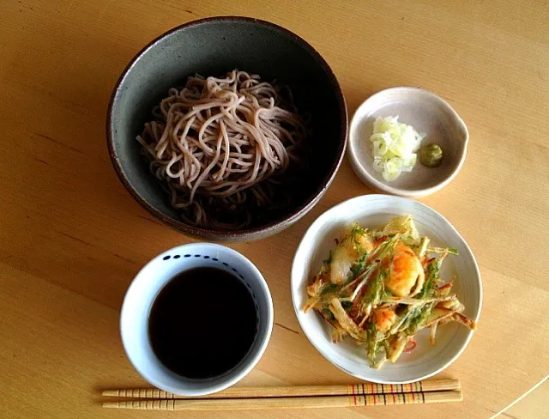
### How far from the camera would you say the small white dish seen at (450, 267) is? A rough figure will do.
0.48 metres

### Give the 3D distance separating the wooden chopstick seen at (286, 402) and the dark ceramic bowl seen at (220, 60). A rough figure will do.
0.22 metres

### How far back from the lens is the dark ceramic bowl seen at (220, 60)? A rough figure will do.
0.49 metres

